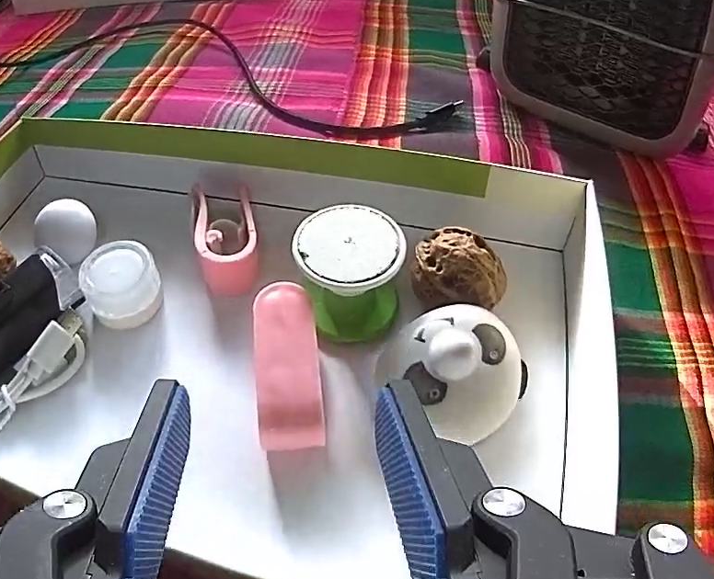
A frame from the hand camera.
Input: Depth of the spot at <57, 330> from the viewer?
Output: 162 millimeters
Input: Need to know the nearer one: the pink clip at pixel <225, 239> or the green spool at pixel <347, 273>.
Output: the green spool
Input: From the green spool at pixel <347, 273>, how far is the pink cylinder at pixel <288, 369>?
Output: 32 millimeters
Input: Tell me which of the green-edged box at pixel <264, 156> and the pink cylinder at pixel <288, 369> sits nearer to the lens.
Output: the pink cylinder
Input: What's the camera depth reading for the spot at <206, 298>?
Output: 194 millimeters
Input: How far from the spot at <206, 298> is the pink clip at pixel <225, 239>?
Output: 22 millimeters
Input: Between the spot at <410, 24> and the spot at <44, 448>, which is nearer the lens?
Output: the spot at <44, 448>
